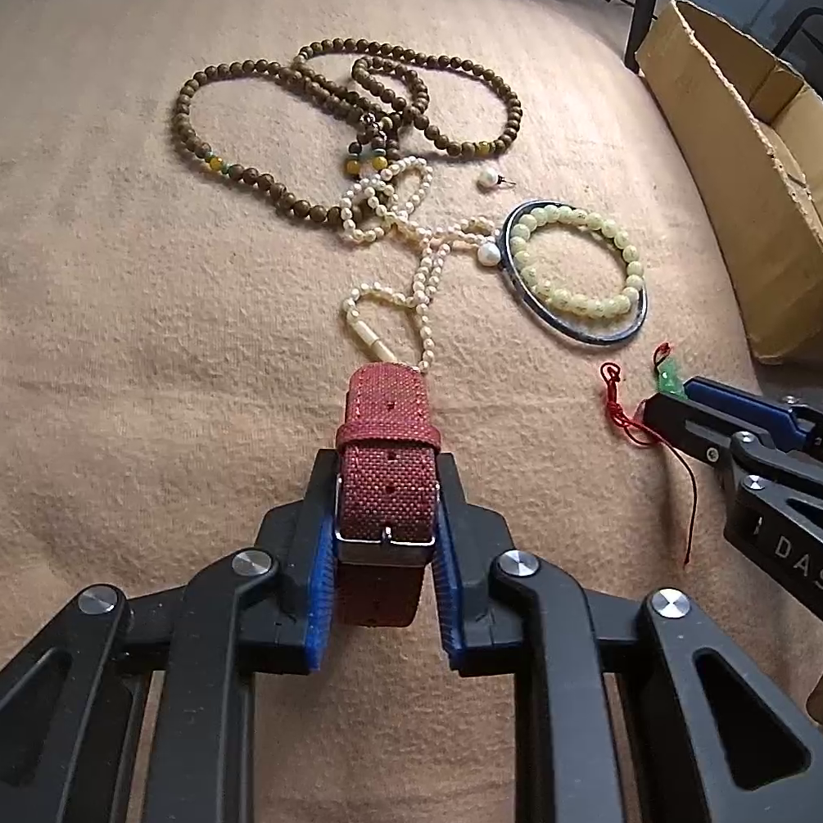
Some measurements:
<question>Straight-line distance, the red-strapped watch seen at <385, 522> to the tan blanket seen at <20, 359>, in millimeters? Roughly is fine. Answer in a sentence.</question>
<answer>Measured in 3D, the distance from the red-strapped watch seen at <385, 522> to the tan blanket seen at <20, 359> is 136 mm.</answer>
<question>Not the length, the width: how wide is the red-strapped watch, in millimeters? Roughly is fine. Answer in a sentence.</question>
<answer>To grasp the red-strapped watch, the gripper must open about 19 mm.</answer>
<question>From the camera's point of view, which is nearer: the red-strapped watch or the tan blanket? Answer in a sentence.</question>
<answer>Between the red-strapped watch and the tan blanket, the one closer to the camera is the red-strapped watch.</answer>
